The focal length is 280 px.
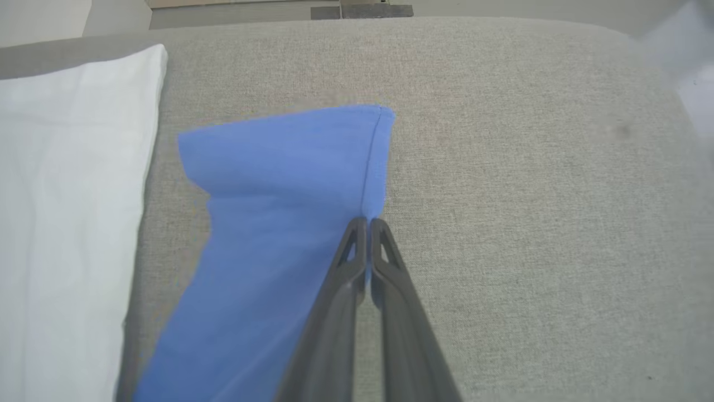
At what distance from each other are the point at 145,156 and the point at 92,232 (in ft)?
0.177

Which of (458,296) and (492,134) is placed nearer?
(458,296)

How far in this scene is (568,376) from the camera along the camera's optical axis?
0.151 metres

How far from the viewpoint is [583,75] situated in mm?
210

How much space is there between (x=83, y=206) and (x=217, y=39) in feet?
0.487

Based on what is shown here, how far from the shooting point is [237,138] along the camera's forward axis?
0.174m

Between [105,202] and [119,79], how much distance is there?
93 mm

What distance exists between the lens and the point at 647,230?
0.584 feet

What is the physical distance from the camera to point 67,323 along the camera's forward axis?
0.144 m

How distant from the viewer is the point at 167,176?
0.168 metres

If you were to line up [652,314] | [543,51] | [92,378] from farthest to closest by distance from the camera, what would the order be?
[543,51] → [652,314] → [92,378]

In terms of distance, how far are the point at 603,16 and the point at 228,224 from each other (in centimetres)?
96.6

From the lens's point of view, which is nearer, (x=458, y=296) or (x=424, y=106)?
(x=458, y=296)

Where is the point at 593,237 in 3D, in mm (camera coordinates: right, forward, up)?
(152, 173, -24)

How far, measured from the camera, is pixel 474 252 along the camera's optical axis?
0.164 meters

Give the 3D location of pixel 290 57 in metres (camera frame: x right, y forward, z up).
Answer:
(-0.050, 0.202, 0.106)

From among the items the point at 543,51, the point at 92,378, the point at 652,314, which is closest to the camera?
the point at 92,378

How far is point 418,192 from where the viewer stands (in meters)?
0.172

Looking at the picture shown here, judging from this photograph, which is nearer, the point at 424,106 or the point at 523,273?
the point at 523,273

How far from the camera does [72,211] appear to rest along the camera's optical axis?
0.160m

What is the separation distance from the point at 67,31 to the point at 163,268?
60.8 cm

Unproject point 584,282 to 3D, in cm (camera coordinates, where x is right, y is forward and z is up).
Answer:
(13.9, 16.5, -5.1)

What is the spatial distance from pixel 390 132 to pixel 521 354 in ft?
0.497
